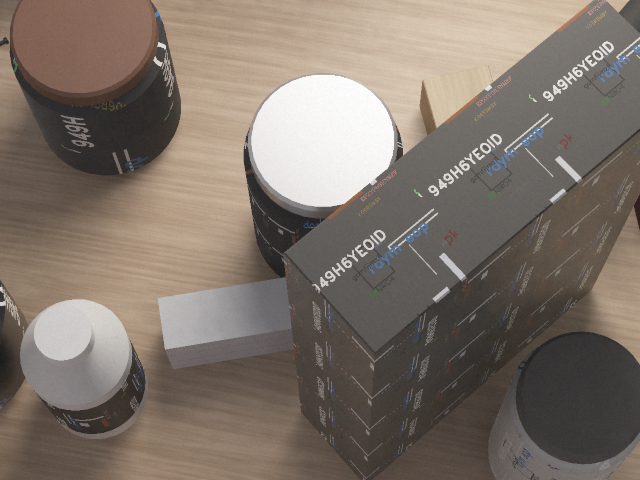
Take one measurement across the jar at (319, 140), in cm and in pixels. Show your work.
Actual size ≈ 9.7 cm
Edge pixels: (252, 211), (370, 89)
Apparent size = √((370 - 252)² + (211 - 89)²) = 170 px
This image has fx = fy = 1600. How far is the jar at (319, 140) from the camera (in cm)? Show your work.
Depth = focal length × actual size / apparent size = 1600 × 9.7 / 170 = 91.3 cm
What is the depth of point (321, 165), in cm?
84.3
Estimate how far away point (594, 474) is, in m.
0.810
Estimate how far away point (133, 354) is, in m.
0.885
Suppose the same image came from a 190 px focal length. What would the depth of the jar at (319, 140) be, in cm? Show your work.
Depth = focal length × actual size / apparent size = 190 × 9.7 / 170 = 10.8 cm
